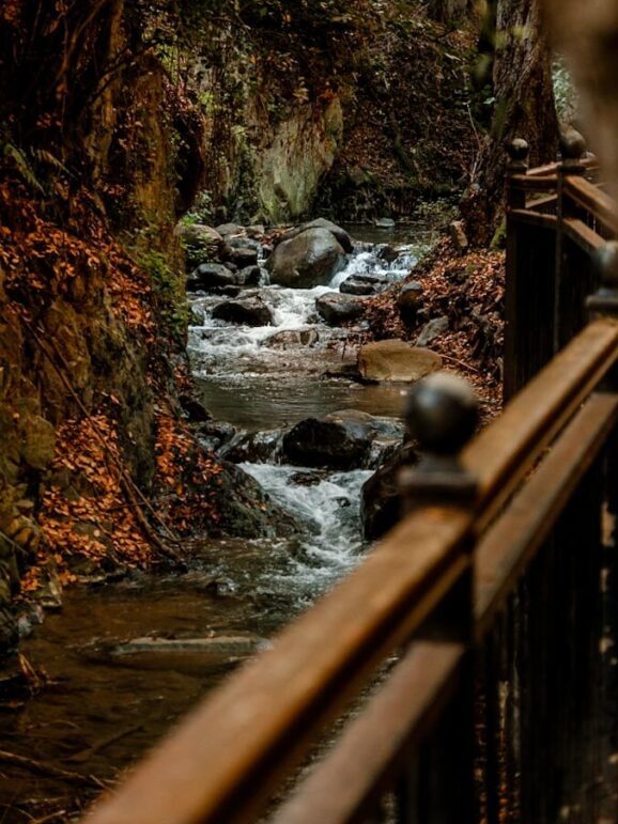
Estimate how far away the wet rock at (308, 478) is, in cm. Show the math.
Opposite edges: (288, 479), (324, 479)
Actual span: about 36.8 cm
Span in pixels = 324 - 288 = 36 px
Focal length: about 1150 px
Distance = focal length * actual span / span in pixels = 1150 * 36.8 / 36 = 1175.6 cm
